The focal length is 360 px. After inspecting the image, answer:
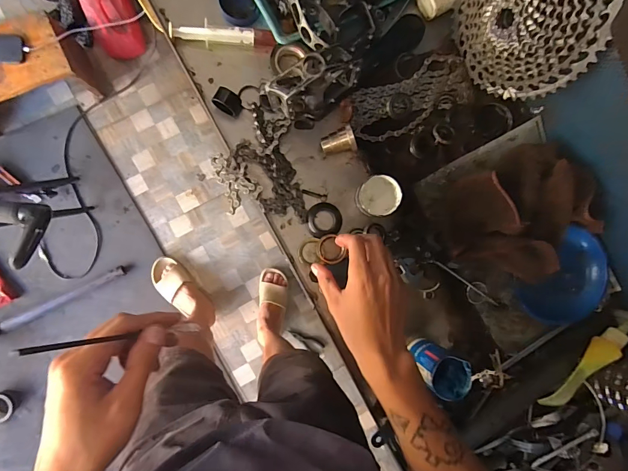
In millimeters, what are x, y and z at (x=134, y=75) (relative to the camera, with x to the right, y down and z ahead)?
(-652, -583, 1311)

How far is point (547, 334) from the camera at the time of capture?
0.521 meters

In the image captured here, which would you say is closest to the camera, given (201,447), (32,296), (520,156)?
(201,447)

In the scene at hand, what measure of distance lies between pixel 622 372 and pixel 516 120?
14.98 inches

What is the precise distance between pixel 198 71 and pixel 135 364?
1.237 feet

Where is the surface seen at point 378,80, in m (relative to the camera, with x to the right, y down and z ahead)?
(0.091, -0.219, 0.509)

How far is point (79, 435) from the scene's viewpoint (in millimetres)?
276

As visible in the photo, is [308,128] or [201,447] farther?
[308,128]

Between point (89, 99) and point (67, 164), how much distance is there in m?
0.249

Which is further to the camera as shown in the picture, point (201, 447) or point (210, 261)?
point (210, 261)

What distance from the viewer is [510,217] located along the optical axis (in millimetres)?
481

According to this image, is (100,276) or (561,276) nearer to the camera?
(561,276)

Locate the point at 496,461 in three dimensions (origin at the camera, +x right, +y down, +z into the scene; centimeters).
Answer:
(26.5, 32.9, 52.3)

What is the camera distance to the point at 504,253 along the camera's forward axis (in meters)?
0.502

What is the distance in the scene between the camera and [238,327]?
135.8 cm

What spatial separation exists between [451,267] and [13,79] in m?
1.315

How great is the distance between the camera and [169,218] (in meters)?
1.325

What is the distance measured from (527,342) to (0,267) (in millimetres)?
1507

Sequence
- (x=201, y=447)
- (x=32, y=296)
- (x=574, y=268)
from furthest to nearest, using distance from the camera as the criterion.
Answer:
1. (x=32, y=296)
2. (x=574, y=268)
3. (x=201, y=447)

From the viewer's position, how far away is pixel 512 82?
469 mm

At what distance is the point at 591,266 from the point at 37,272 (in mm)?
1491

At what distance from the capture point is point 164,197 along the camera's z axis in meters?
1.330

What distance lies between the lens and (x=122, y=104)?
133.2cm
